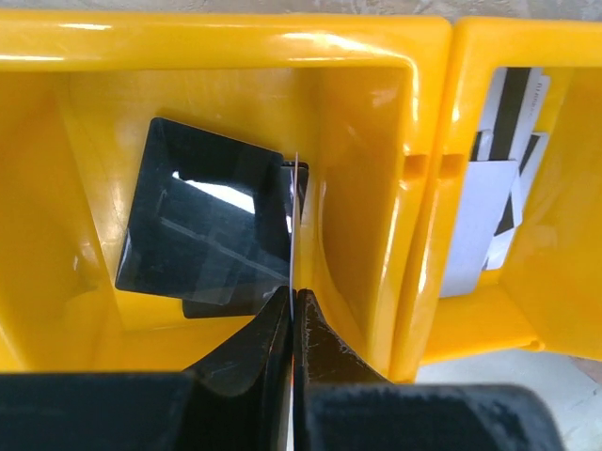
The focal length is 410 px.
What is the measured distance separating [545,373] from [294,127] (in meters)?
0.348

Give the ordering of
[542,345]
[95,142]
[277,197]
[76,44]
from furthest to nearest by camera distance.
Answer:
[542,345]
[277,197]
[95,142]
[76,44]

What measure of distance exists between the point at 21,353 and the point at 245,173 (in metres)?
0.098

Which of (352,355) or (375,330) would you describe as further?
(375,330)

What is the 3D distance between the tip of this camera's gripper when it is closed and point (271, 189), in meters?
0.052

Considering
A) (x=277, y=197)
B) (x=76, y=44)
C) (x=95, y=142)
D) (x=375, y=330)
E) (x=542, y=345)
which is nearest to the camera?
(x=76, y=44)

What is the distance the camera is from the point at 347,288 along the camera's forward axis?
0.508 feet

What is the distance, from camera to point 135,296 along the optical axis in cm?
19.6

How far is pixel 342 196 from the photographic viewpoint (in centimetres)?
15.0

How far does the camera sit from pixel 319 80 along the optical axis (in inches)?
6.33

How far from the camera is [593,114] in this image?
173 mm

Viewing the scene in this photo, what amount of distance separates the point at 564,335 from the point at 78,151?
0.785ft

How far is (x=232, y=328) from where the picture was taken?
0.213 metres

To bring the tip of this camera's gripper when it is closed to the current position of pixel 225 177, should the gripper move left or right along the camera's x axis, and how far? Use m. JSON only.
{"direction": "left", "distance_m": 0.030}

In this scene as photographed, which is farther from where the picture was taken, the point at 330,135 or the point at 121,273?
the point at 121,273

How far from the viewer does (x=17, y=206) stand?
0.113 metres

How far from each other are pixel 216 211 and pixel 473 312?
156 millimetres

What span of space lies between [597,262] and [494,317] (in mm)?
64

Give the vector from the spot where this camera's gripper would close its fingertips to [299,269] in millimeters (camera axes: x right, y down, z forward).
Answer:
(1, -3, 58)

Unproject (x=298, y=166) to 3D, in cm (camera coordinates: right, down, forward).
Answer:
(-0.1, -2.5, 17.6)

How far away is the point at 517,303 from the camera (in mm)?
231

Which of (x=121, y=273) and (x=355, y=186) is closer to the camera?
(x=355, y=186)

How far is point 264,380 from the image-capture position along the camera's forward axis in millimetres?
70

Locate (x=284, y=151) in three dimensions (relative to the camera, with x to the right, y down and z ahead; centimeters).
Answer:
(-0.7, -3.2, 17.5)

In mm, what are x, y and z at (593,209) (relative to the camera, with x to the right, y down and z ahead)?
(135, -7, 179)

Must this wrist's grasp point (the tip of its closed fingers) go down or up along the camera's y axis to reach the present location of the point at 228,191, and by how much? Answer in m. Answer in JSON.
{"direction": "up", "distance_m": 0.040}

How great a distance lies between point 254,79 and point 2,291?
107 mm
